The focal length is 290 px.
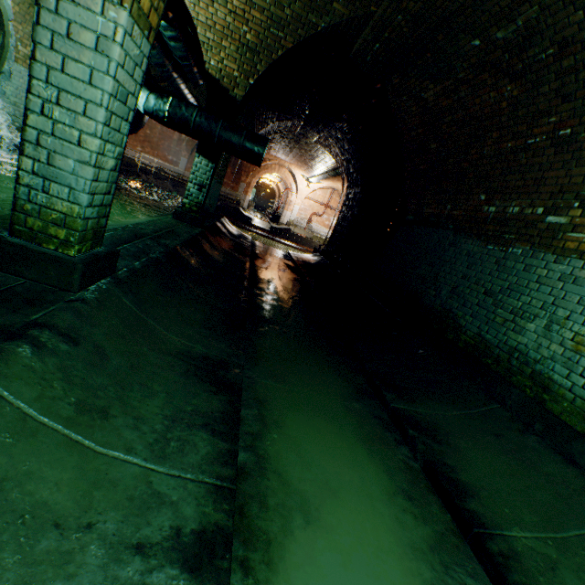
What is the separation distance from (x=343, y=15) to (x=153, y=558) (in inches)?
265

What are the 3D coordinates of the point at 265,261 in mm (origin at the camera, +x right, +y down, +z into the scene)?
(-807, -916, 8750)

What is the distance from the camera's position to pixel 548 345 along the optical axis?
128 inches

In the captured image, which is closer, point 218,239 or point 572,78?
point 572,78

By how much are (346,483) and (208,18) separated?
7260mm

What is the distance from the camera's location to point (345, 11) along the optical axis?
4.66 metres

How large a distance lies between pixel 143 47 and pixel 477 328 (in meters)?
4.79

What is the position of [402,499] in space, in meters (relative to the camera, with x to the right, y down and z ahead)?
(0.80, 1.50, 2.12)

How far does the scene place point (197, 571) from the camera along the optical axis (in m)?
1.17

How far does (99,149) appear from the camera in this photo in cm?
195

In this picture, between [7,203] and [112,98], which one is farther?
[7,203]

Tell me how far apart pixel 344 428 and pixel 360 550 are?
1022 mm

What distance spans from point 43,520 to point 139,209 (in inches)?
331

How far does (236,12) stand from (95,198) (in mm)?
5163

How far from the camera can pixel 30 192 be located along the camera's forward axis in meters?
1.95

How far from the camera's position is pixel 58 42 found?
5.65ft

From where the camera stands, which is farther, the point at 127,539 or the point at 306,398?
the point at 306,398

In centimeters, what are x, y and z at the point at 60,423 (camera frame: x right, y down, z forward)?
(-108, 61, 137)

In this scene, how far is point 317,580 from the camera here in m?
1.43

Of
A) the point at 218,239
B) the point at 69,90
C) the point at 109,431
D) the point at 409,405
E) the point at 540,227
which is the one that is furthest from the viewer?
the point at 218,239

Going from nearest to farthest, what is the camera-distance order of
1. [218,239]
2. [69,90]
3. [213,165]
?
[69,90] → [213,165] → [218,239]

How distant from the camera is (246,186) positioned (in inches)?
989

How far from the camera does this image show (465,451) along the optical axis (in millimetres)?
2738
